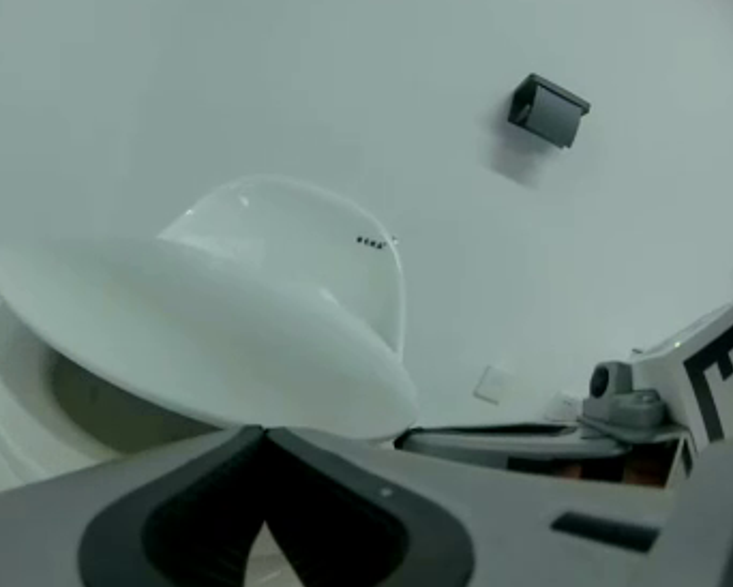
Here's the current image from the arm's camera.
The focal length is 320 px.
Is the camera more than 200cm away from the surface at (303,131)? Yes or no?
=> No
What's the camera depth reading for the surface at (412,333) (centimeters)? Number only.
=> 88.0
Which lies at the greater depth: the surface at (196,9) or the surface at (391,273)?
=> surface at (196,9)
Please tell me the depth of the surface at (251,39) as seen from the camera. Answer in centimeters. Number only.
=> 74.2
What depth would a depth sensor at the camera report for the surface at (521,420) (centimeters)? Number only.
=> 92.6
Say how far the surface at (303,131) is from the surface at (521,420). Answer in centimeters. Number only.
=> 101.1
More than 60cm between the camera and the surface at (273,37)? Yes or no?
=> Yes
